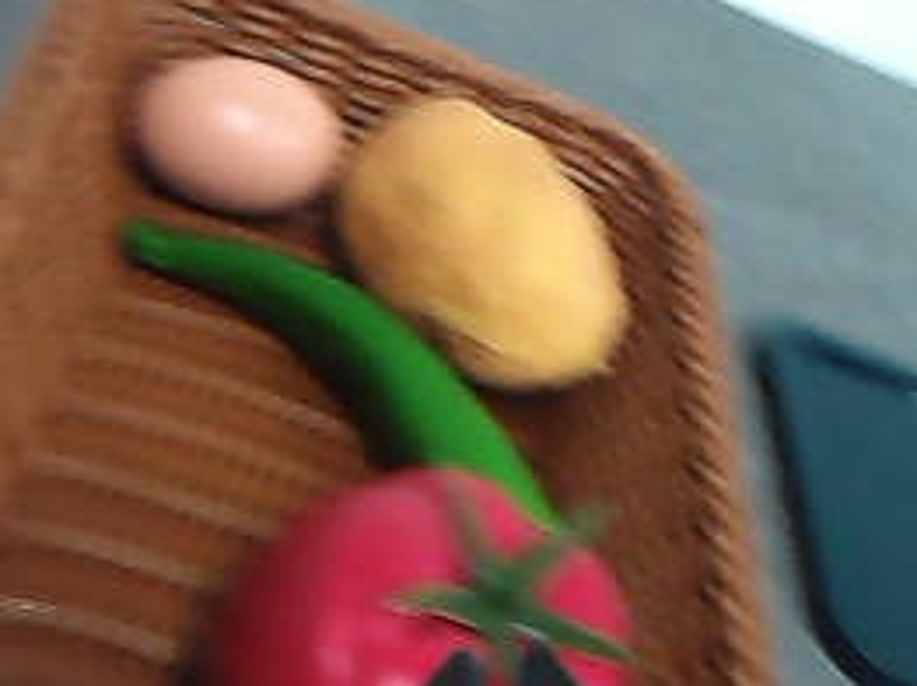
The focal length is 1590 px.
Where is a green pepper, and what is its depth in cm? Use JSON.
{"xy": [355, 344], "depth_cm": 40.6}
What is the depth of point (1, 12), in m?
0.50
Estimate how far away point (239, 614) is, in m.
0.30
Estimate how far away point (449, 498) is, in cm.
30.8
